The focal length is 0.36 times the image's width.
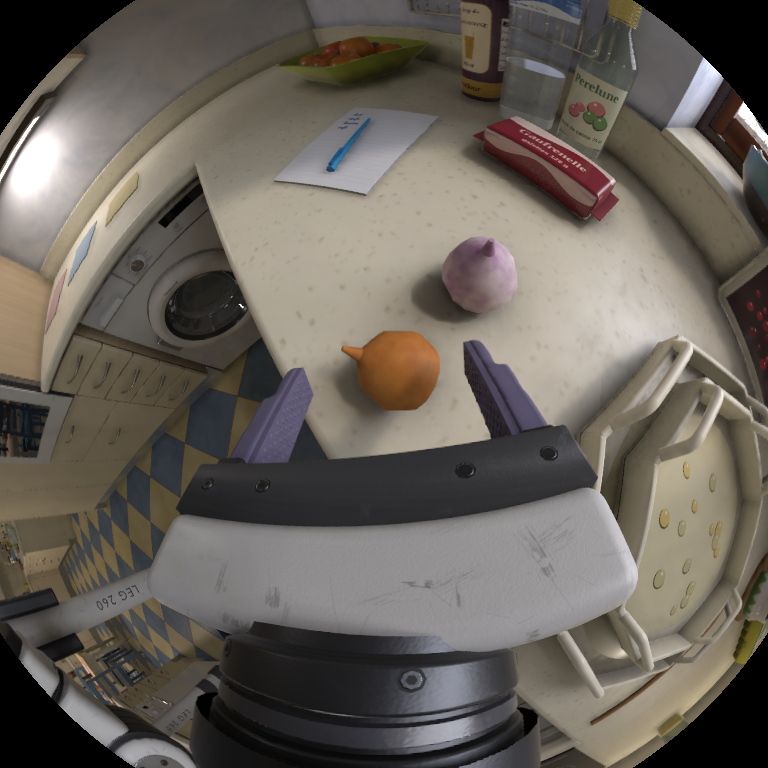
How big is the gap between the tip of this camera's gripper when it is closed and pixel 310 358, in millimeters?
103

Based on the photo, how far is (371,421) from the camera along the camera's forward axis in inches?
8.52

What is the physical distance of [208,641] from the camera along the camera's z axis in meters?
1.037

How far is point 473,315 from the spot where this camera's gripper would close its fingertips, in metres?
0.110

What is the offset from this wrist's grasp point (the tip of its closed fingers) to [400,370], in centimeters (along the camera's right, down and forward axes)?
(1.0, 0.0, 1.4)

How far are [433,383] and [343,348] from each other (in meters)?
0.062

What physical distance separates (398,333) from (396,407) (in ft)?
0.159

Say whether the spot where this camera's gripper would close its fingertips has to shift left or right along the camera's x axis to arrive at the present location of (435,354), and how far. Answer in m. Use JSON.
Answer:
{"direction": "right", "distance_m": 0.034}

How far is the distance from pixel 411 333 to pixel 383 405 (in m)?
0.052

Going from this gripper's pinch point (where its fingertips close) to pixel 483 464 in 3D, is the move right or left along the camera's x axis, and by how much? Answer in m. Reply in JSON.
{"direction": "right", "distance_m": 0.023}

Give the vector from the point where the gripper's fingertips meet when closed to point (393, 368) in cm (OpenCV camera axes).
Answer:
(0.6, -0.1, 1.4)

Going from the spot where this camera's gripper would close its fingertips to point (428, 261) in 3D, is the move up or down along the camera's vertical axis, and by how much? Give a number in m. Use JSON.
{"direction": "up", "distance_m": 0.102}

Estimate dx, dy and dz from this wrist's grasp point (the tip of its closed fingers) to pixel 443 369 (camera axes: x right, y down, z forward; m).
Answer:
(0.047, -0.003, 0.062)

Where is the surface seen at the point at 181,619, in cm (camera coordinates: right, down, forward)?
(-148.7, 172.9, 108.7)

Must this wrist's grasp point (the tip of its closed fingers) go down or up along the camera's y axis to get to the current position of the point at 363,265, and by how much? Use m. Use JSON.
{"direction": "up", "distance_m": 0.101}

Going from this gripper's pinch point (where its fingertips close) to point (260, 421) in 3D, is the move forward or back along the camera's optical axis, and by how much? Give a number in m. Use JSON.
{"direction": "back", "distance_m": 0.041}

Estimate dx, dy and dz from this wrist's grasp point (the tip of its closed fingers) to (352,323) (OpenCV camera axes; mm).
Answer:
(-27, -44, 79)

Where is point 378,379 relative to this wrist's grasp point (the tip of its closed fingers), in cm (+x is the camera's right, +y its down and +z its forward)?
(-0.3, 0.5, 1.7)

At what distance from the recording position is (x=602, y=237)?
208 millimetres

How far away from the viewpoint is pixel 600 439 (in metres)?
0.154
